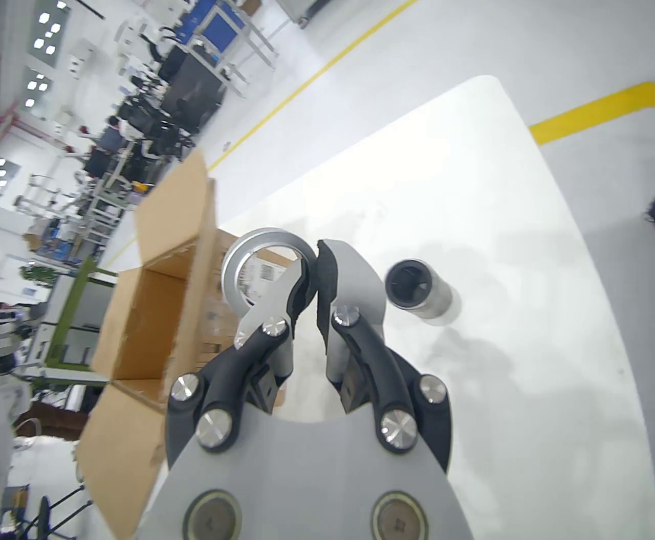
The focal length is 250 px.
What distance separates point <485, 245> from point <430, 357> (millimetres)?
139 mm
Using depth, how far is point <180, 152> from point <419, 205> (millimetres)?
4152 mm
Estimate how far from the lens point <485, 245> is. I need it in millimetres.
257 mm
i need the depth for point <430, 357>
I need it in millimetres.
264 mm
